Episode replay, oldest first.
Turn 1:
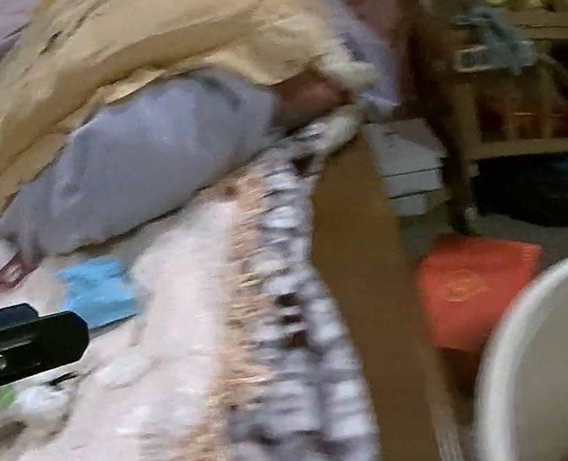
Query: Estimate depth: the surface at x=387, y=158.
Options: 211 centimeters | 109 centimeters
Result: 109 centimeters
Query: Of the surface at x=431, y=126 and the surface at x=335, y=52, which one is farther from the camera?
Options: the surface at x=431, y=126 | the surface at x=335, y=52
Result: the surface at x=431, y=126
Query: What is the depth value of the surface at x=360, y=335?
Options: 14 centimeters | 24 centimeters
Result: 24 centimeters
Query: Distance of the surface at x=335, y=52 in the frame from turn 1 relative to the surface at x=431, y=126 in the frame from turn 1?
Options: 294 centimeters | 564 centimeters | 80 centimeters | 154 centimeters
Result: 80 centimeters
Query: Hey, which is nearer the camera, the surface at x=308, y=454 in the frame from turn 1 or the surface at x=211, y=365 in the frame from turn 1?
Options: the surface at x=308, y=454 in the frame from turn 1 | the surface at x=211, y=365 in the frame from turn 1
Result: the surface at x=308, y=454 in the frame from turn 1
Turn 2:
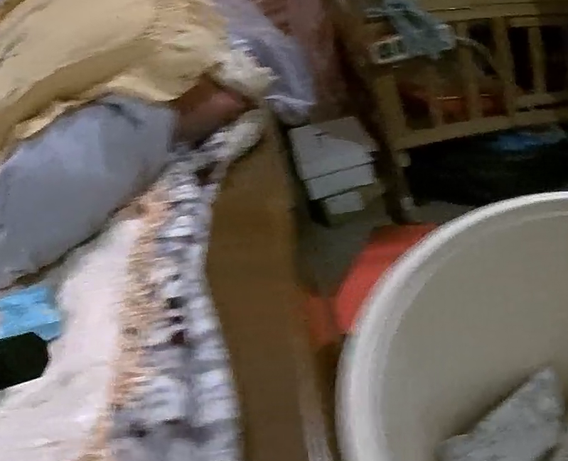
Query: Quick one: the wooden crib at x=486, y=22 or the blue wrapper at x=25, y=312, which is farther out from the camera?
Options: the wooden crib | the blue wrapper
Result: the wooden crib
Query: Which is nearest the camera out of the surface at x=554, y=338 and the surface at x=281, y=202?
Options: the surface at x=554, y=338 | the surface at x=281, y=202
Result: the surface at x=554, y=338
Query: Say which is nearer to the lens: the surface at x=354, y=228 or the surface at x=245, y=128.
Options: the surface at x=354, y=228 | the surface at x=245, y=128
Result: the surface at x=245, y=128
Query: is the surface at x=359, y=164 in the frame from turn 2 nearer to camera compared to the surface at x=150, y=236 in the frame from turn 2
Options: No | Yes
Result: No
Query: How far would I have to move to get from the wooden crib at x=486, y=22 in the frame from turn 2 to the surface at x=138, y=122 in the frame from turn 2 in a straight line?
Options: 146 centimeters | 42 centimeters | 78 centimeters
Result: 78 centimeters
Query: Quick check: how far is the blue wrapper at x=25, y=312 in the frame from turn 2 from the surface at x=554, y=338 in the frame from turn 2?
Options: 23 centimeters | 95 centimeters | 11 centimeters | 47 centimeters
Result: 47 centimeters
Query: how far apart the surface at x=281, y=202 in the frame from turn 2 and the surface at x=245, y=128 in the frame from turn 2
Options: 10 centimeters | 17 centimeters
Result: 17 centimeters
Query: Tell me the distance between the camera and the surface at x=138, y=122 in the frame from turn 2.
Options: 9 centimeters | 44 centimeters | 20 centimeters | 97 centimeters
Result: 44 centimeters
